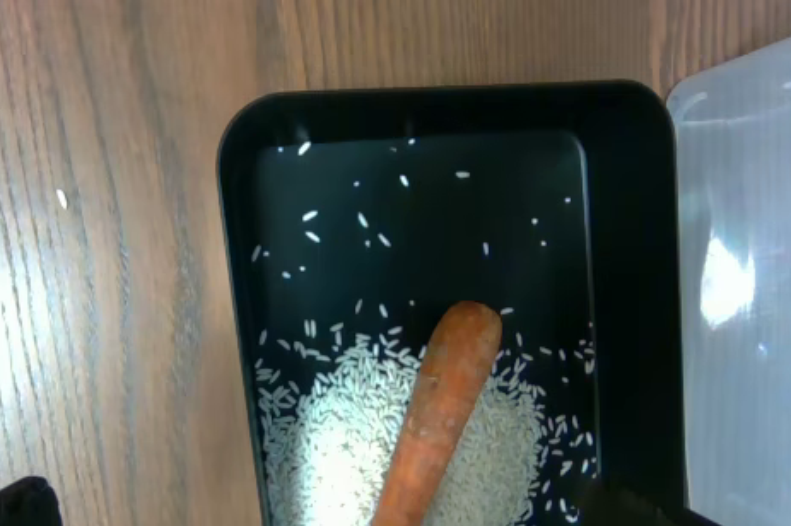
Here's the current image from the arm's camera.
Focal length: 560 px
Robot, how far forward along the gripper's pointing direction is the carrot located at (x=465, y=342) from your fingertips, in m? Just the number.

0.123

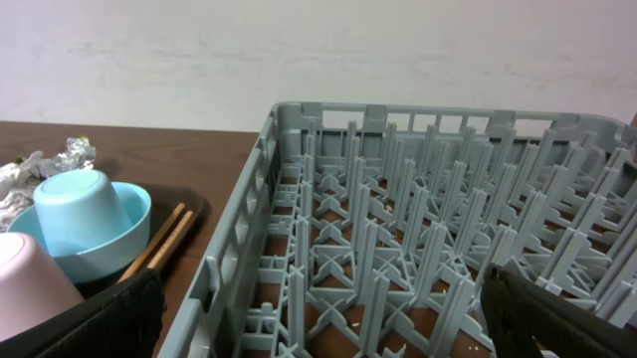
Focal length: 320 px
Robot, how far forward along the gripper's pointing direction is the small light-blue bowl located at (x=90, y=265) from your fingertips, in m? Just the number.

0.148

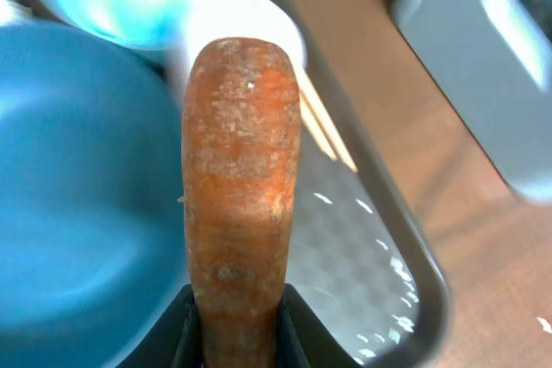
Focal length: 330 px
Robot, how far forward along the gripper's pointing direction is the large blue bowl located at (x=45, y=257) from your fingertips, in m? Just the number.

0.101

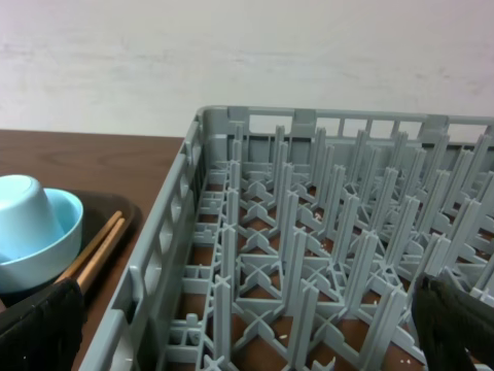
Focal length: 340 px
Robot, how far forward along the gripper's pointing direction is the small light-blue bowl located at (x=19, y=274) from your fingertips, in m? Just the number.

0.152

